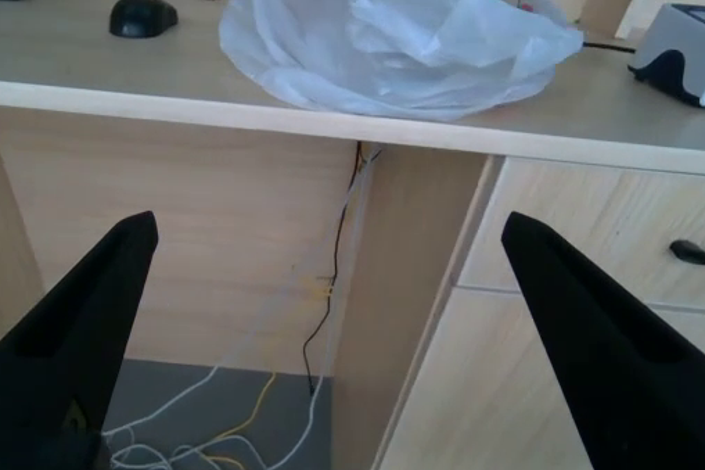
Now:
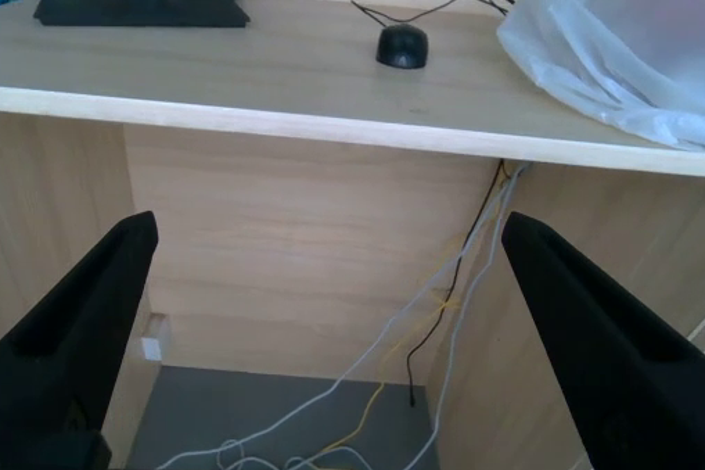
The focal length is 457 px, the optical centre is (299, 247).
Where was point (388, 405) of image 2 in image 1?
[281, 395]
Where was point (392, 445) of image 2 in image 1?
[284, 435]
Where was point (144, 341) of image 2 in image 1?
hidden
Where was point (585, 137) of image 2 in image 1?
[224, 99]
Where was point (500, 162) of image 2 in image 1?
[358, 145]
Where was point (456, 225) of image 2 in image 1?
[328, 212]
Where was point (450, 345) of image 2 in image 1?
[339, 336]
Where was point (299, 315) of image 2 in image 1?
[193, 302]
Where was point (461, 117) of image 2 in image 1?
[119, 79]
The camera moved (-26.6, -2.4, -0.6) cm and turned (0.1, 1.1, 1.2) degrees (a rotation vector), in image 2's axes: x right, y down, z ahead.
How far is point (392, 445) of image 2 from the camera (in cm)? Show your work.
In image 1: (284, 435)
Lens distortion: small
Without the rotation = (284, 435) rotated by (-0.1, -1.1, -1.2) degrees = (279, 436)
Shift in x = 279 − 392 = -113 px
Pixels from centre = 279 − 299 = -20 px
Depth = (focal length × move right − pixels from centre × move ahead) / shift = (457 × (-26.6) − (-20) × (-0.6)) / (-113) = (-12156.2 − 12) / (-113) = -12168.2 / (-113) = 107.7 cm
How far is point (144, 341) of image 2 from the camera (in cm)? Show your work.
In image 1: hidden, so can't triangulate
Depth by eye ≈ 103.3 cm
